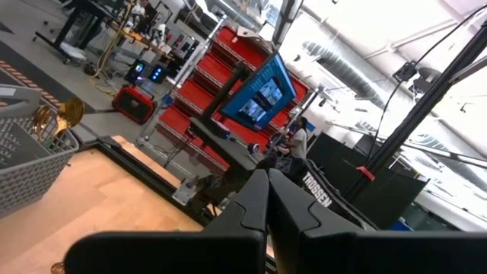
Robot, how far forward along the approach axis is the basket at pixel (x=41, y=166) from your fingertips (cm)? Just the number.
26.1
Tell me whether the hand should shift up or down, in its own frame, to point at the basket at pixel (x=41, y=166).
down
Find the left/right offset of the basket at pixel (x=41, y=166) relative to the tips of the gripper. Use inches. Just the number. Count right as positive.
-13.5
